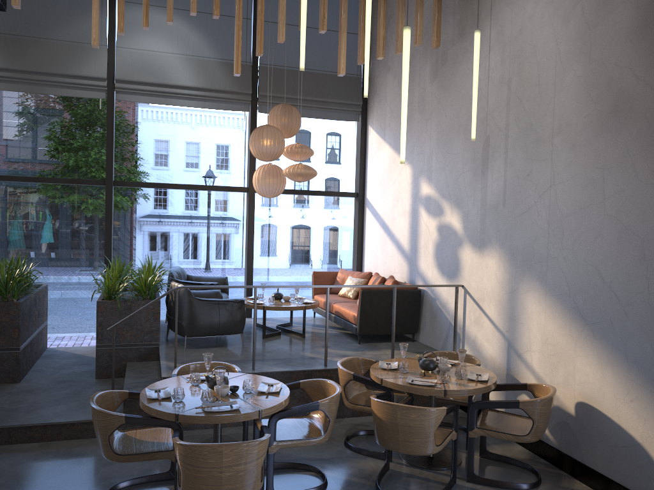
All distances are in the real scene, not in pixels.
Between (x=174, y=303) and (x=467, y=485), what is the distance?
3820 mm

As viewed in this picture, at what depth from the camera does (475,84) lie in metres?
5.25

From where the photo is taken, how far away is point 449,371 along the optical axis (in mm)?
4962

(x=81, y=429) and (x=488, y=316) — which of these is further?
(x=488, y=316)

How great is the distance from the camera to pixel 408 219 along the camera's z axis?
775 cm

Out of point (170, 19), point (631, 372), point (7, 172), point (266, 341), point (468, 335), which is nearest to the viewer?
point (631, 372)

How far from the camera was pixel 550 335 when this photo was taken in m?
5.00

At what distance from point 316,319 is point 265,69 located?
156 inches

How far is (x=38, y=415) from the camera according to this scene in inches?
206

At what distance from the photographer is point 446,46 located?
685 cm

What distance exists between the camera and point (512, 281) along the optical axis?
5.53m

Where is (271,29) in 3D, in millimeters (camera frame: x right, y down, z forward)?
(-866, -3349, 8773)

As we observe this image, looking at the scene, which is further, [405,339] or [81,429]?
[405,339]

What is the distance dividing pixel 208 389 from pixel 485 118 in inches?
156

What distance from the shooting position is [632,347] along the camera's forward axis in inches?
164

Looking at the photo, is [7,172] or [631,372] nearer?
[631,372]

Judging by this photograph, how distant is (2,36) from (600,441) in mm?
8495

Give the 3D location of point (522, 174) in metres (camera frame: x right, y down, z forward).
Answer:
(1.87, -0.67, 5.41)

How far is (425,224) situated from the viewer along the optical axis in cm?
727

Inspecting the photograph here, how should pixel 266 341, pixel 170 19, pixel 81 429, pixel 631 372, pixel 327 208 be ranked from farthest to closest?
pixel 327 208
pixel 266 341
pixel 170 19
pixel 81 429
pixel 631 372

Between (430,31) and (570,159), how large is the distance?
127 inches

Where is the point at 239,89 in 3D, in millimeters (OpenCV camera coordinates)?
(-1332, -2359, 8591)

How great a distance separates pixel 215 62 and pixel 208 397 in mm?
6029
